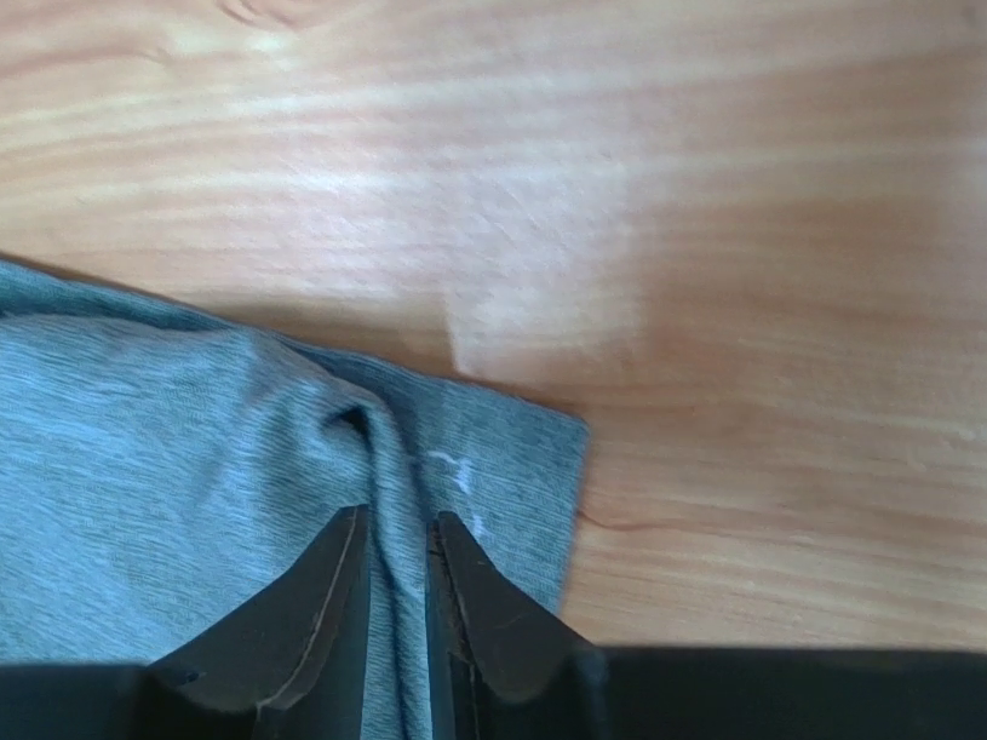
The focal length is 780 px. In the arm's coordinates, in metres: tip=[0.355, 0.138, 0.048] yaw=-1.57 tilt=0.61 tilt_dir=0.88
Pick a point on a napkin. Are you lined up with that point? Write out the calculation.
Napkin: at (105, 455)
Going straight down, the gripper lands at: (457, 455)
Error right in the image ≈ -0.104 m
Error up in the image ≈ -0.024 m
Image right, in the arm's axes = (cos(yaw), sin(yaw)) = (cos(-1.57), sin(-1.57)) = (0.001, -1.000)
Image up, in the arm's axes = (-sin(yaw), cos(yaw)) = (1.000, 0.001)
Move = error right × image right + error up × image up = -0.104 × (0.001, -1.000) + (-0.024) × (1.000, 0.001) = (-0.024, 0.104) m
Goal = tip + move = (0.355, 0.138) + (-0.024, 0.104) = (0.331, 0.242) m
Distance to move = √((-0.024)² + 0.104²) = 0.107 m
Lined up (within 0.02 m)? 0.107 ≥ 0.02, so no
